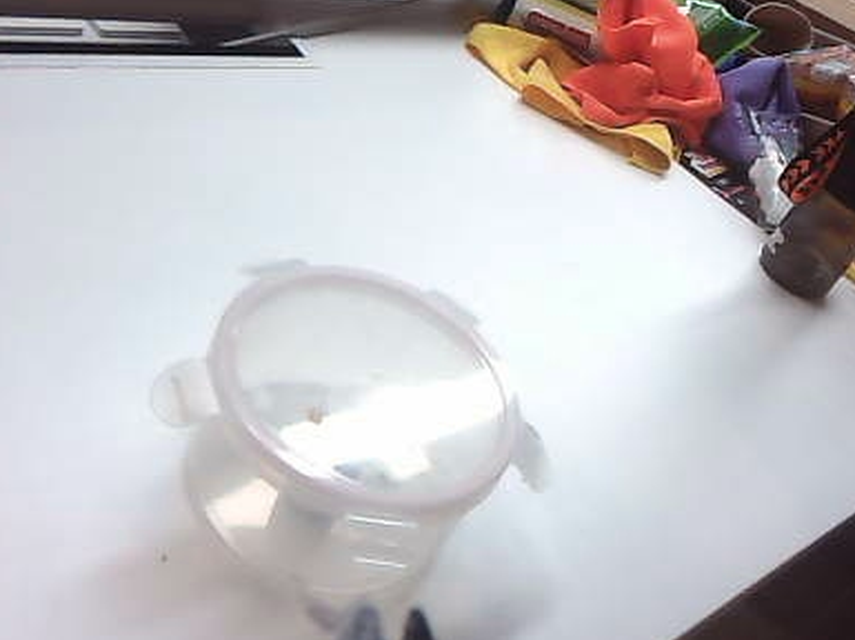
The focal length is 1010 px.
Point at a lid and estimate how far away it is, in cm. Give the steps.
Pixel: (371, 401)
Edge pixels: (214, 339), (511, 449)
Span in pixels = sqrt((511 - 214)**2 + (449 - 339)**2) = 317 px
Actual span ~ 15.2 cm
Distance from the camera = focal length * actual span / span in pixels = 1010 * 15.2 / 317 = 48.4 cm
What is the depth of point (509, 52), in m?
1.036
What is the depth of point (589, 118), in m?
0.999
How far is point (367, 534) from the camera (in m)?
0.520
